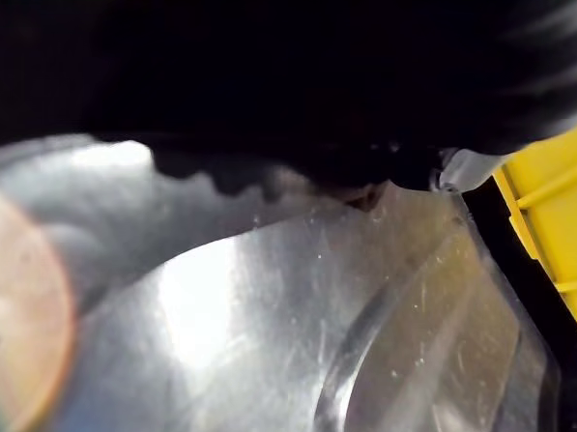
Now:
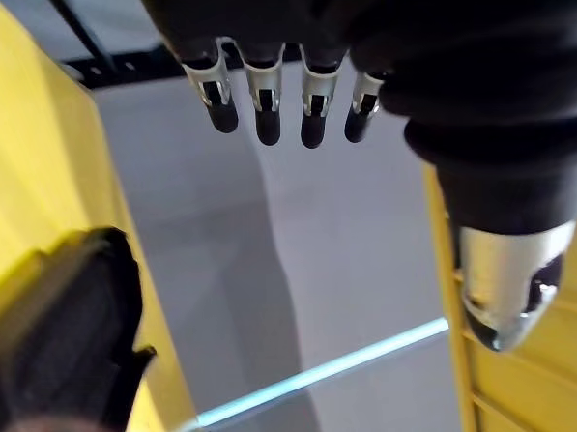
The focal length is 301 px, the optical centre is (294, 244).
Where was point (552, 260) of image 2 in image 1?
moved
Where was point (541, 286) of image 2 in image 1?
moved
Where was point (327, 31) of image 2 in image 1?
on the gripper
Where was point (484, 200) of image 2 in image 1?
on the gripper
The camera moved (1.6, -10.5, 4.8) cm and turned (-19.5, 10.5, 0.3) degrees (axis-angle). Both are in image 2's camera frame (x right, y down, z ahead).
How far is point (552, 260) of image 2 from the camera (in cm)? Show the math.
Same point in image 1: it moved, so can't triangulate
Depth by eye ≈ 5.7 cm
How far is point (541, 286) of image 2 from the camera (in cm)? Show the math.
Same point in image 1: it moved, so can't triangulate
Depth by eye ≈ 6.0 cm
